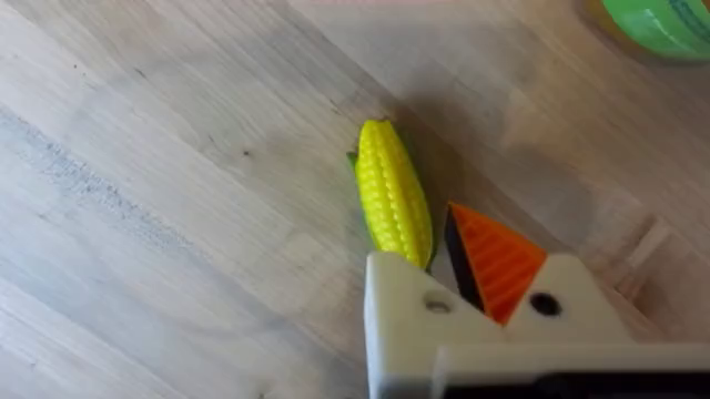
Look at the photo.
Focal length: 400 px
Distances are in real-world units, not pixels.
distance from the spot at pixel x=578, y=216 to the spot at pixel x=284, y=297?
Approximately 7.0 inches.
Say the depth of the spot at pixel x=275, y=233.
Approximately 9.2 inches.
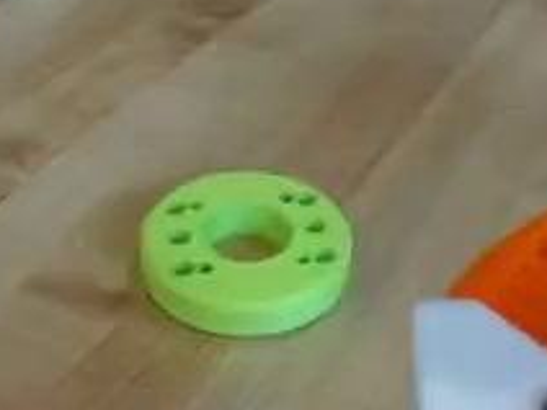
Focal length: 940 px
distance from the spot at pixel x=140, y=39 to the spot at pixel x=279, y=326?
Approximately 9.7 inches.
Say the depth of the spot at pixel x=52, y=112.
Approximately 19.5 inches.
